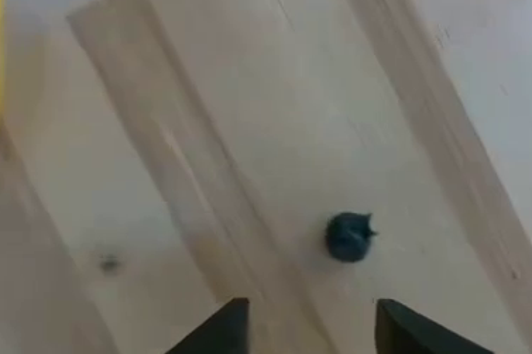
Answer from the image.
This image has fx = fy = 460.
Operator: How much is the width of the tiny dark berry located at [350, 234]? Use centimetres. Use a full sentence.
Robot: A gripper closing on the tiny dark berry located at [350, 234] needs an opening of about 1.5 centimetres.
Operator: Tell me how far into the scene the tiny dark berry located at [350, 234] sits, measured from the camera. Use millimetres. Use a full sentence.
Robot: The tiny dark berry located at [350, 234] sits 147 millimetres from the camera.
